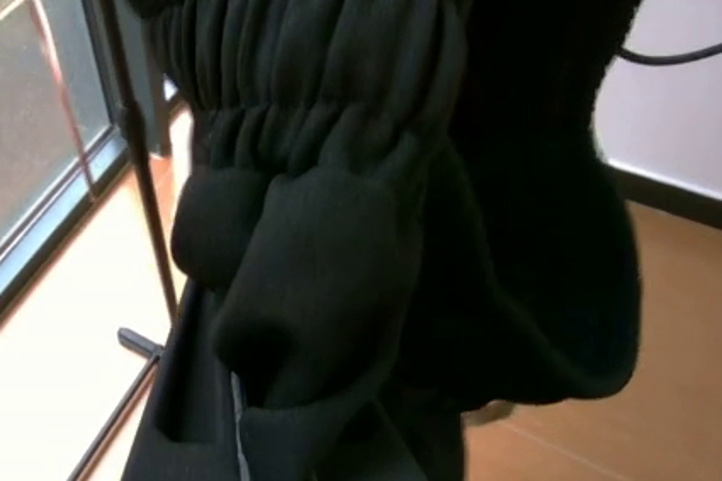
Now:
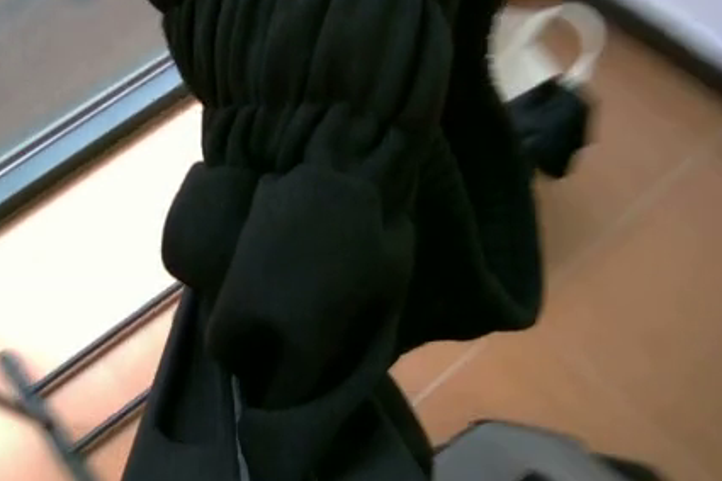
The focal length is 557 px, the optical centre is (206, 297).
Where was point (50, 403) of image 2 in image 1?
out of view
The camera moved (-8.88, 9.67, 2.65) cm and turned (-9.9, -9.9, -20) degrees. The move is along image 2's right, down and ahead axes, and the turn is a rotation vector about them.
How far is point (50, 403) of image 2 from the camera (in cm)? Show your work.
Match in image 1: out of view, so can't triangulate
Depth by eye ≈ 120.7 cm
